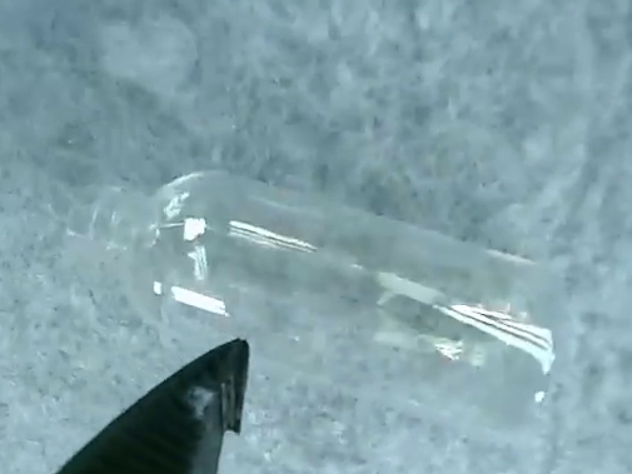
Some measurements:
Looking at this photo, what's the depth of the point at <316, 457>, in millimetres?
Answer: 171 millimeters.
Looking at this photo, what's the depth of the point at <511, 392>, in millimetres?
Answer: 157 millimeters.
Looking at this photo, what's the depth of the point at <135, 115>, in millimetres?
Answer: 145 millimeters.
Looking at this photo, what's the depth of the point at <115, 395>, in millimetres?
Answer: 174 millimeters.
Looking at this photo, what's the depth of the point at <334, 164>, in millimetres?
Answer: 143 millimeters.
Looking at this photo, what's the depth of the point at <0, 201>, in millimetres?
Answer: 158 millimeters.
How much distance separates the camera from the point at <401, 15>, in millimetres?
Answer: About 131 millimeters from the camera.
